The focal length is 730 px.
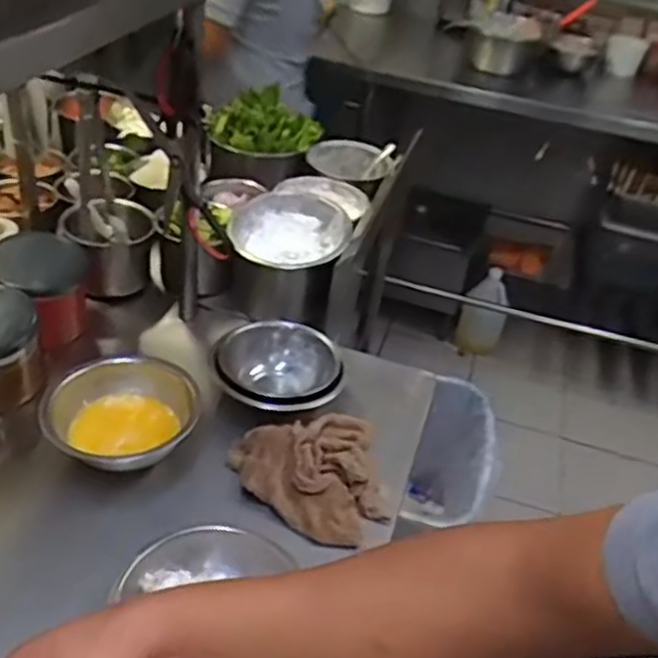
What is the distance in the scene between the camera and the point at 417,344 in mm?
2593

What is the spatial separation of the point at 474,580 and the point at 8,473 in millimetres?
639

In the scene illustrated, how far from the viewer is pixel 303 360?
96.9 centimetres

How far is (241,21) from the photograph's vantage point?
150.9cm

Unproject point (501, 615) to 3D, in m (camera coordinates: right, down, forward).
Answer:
(0.097, 0.161, 0.407)

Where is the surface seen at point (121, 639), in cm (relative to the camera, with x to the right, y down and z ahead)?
(-12.3, 18.5, 42.3)

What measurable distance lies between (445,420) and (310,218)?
2.356 feet

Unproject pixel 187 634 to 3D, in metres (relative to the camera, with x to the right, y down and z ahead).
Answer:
(-0.086, 0.186, 0.436)

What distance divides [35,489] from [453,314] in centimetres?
187.8

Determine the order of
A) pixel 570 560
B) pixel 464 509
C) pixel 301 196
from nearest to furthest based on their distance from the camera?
pixel 570 560
pixel 301 196
pixel 464 509

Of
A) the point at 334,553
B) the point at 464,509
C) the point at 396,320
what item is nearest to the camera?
the point at 334,553

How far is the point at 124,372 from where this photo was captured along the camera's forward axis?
0.859m

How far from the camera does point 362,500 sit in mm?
816

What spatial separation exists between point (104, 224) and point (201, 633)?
770mm

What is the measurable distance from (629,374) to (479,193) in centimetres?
93.7

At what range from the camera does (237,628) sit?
438 mm

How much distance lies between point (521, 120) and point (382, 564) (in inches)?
69.15

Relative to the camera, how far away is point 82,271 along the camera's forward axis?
3.473 feet

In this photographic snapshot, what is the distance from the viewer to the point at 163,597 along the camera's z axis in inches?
17.47

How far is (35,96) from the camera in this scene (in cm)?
100.6

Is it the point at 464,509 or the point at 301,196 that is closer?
the point at 301,196

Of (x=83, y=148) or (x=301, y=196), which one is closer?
(x=83, y=148)

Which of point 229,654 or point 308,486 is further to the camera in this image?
point 308,486
